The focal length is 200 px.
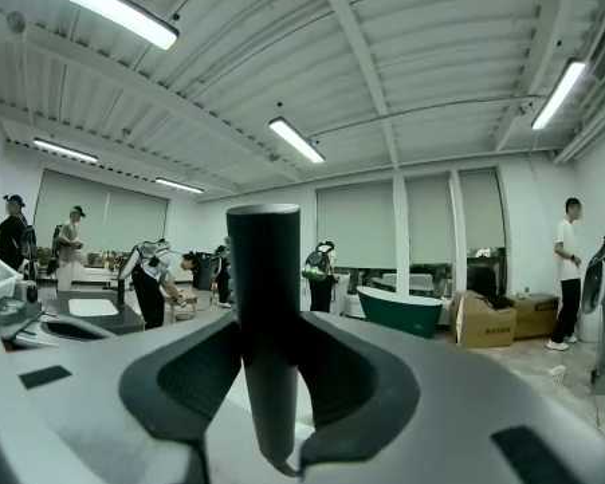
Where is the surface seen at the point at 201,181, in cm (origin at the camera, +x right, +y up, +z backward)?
(-216.2, 127.2, -388.0)

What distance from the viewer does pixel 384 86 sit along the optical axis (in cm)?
164.3

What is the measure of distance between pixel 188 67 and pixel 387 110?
2071 millimetres

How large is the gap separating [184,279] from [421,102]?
625.0cm

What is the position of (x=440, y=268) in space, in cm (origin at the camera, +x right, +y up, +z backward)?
(225.0, -48.4, -307.3)

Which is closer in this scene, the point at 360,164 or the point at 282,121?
the point at 282,121

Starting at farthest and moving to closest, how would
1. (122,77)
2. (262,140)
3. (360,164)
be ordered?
(360,164) > (262,140) > (122,77)

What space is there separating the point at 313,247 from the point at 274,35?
3.473 metres

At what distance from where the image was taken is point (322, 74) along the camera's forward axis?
59.51 inches

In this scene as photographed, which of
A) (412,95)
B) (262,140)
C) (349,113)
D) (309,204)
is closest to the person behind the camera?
(412,95)

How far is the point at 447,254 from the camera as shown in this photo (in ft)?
9.876

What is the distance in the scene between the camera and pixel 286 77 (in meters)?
1.529

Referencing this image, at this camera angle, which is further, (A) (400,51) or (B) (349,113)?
(B) (349,113)

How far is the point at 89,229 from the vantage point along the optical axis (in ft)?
10.338

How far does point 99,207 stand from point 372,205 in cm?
595.7

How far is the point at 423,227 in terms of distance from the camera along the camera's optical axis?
10.514ft

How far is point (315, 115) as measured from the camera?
216.9cm

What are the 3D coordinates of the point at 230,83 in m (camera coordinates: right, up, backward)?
(-0.683, 1.553, -1.538)

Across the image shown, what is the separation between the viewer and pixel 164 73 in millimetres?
1238

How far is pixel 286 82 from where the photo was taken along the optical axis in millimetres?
1596

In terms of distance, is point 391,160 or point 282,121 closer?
point 282,121

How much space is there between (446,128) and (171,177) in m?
5.306

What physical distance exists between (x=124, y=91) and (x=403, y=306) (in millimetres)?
4265
